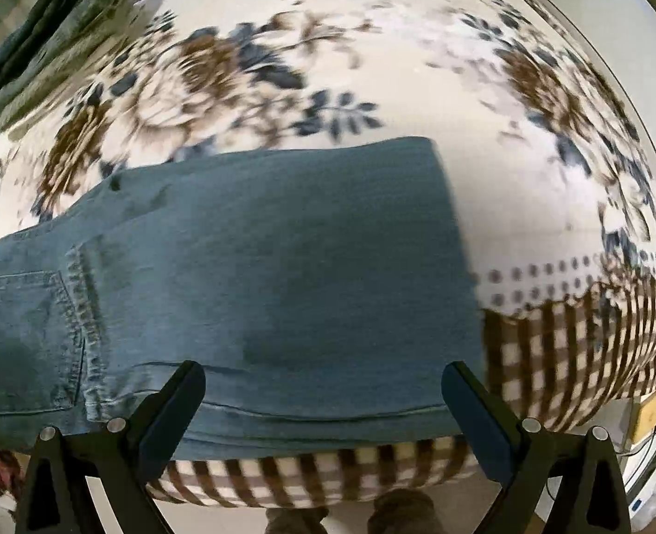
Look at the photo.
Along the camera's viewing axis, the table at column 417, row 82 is twenty-six centimetres out.
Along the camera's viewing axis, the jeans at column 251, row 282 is twenty-two centimetres out.
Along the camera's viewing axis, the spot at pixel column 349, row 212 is twenty-two centimetres out.
